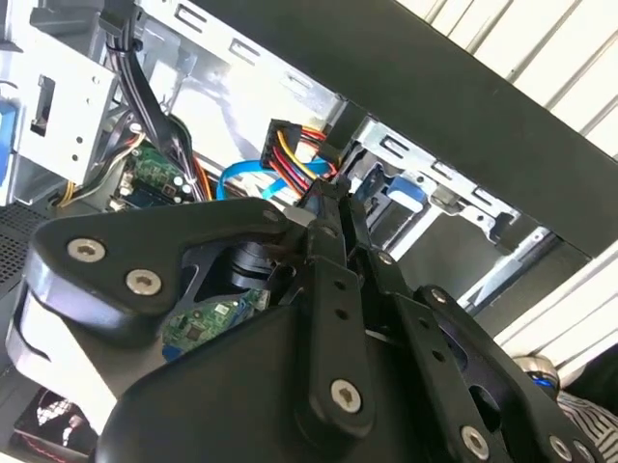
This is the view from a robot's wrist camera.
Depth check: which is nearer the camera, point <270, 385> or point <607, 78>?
It's point <270, 385>.

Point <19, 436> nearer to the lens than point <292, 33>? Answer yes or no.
no

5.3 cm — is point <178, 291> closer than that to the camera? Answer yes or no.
no

